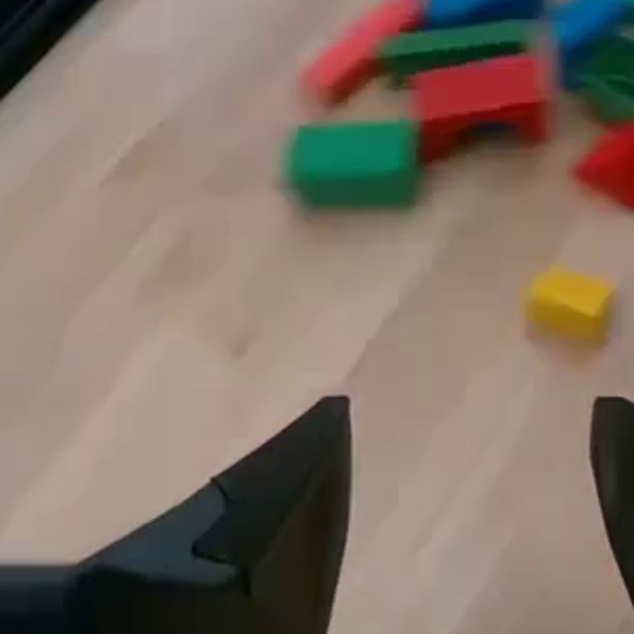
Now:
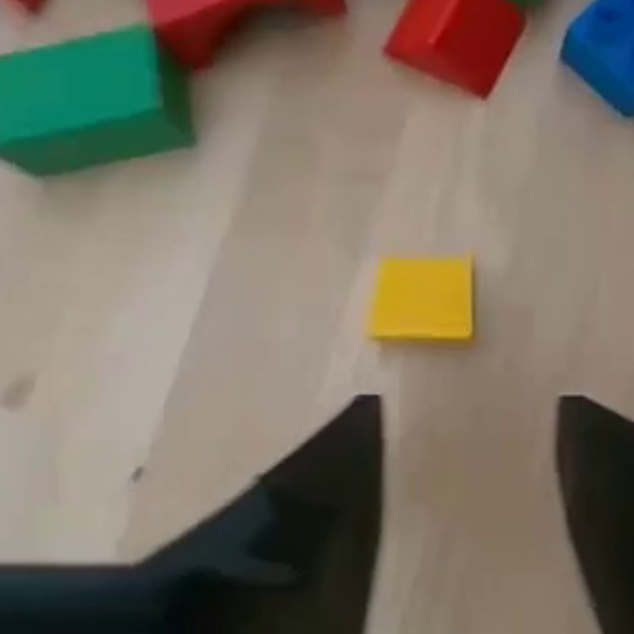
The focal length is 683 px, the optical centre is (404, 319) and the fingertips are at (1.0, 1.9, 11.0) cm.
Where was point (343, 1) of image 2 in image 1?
[546, 135]
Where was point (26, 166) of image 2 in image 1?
[307, 195]
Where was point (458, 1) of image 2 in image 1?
[633, 145]
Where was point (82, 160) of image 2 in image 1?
[343, 200]
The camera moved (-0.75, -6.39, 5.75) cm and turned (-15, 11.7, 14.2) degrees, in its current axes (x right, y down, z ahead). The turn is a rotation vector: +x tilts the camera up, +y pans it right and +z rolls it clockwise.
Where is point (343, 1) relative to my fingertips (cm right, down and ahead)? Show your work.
Match in image 1: (546, 135)
Lens distortion: small
Without the rotation = (546, 135) rotated by (15, -11.7, -14.2) degrees = (335, -86)
Disparity in y = -86 - 1 = -87 px
Pixels from centre = -86 - 319 = -405 px
Depth = (focal length × move down - pixels from centre × move ahead) / disparity = (683 × (-6.39) - (-405) × 5.75) / (-87) = (-4364.37 - (-2328.75)) / (-87) = -2035.62 / (-87) = 23.4 cm
Right of the camera ≈ -2.1 cm
Down from the camera ≈ -11.0 cm
Offset = (right, down, depth) - fingertips = (-2.1, -11.0, 23.4) - (1.0, 1.9, 11.0) = (-3.1, -12.9, 12.4) cm
Would closing now pinch that exact spot? no
